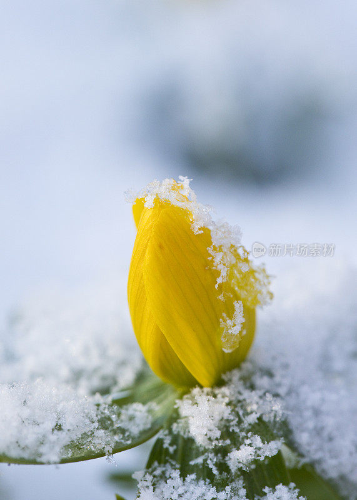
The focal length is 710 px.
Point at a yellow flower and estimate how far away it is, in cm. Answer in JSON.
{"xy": [189, 288], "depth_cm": 7.0}
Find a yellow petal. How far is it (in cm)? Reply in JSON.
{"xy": [190, 296], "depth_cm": 7.0}
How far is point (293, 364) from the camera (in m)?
0.08
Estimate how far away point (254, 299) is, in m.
0.07
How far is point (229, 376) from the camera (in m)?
0.08
